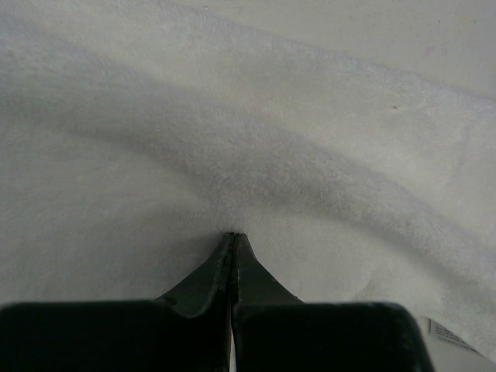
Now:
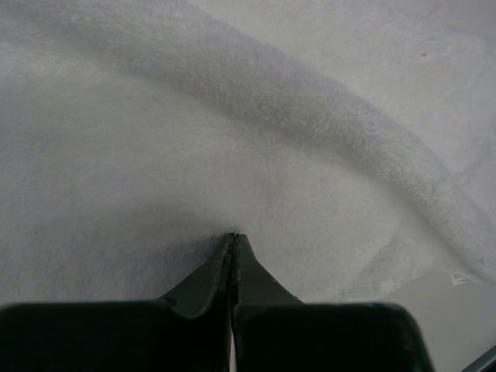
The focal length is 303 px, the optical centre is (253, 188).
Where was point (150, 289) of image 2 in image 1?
hidden
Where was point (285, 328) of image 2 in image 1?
on the gripper
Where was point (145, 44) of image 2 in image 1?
[143, 105]
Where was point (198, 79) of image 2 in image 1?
[193, 133]
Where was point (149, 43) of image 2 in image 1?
[147, 103]
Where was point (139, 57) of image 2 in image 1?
[138, 116]
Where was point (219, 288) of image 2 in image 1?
on the gripper
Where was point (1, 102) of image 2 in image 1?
[10, 162]
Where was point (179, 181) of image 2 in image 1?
[175, 228]
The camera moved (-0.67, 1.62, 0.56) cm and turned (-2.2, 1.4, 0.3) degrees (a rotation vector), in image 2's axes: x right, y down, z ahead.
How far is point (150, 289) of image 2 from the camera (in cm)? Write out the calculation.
Match in image 1: hidden, so can't triangulate
Depth by eye ≈ 14.0 cm
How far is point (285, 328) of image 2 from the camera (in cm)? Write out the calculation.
Match in image 1: it moves with the camera, so can't triangulate
Depth by eye ≈ 3.2 cm
